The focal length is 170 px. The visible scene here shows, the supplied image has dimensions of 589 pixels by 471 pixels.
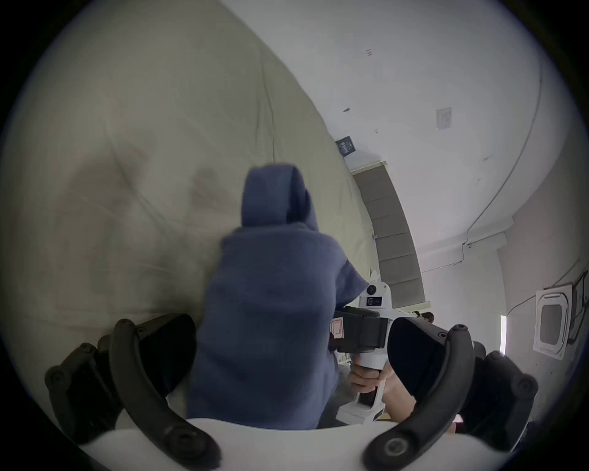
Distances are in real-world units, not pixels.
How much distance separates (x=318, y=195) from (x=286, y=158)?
0.114 metres

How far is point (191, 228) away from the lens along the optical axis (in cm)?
8.9

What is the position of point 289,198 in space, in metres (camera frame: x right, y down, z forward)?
(-0.002, -0.017, 0.079)

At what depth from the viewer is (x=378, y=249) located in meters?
1.097

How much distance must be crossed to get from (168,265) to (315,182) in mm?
304

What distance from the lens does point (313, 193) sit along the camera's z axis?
1.001 ft

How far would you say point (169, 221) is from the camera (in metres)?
0.077

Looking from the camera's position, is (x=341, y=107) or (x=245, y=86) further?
(x=341, y=107)

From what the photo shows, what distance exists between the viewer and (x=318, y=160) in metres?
0.408

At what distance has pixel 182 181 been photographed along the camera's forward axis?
0.089 m

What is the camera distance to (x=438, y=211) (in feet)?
7.285

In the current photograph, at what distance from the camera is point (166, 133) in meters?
0.079

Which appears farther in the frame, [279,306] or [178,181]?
[178,181]

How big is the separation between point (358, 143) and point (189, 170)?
1411mm

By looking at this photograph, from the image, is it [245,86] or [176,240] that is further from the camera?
[245,86]

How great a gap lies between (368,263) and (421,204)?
6.436 ft

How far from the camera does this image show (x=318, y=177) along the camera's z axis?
0.365m

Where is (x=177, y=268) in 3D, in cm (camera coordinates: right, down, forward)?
(-6.0, 1.7, 7.6)

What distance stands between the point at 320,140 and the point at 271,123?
1.208ft

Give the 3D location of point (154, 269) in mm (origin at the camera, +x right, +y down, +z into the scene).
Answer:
(-67, 16, 64)

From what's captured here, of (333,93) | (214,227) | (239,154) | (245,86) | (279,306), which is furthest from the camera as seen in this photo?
(333,93)

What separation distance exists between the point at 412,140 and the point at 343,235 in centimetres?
134.8

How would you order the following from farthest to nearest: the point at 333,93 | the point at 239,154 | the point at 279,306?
1. the point at 333,93
2. the point at 239,154
3. the point at 279,306
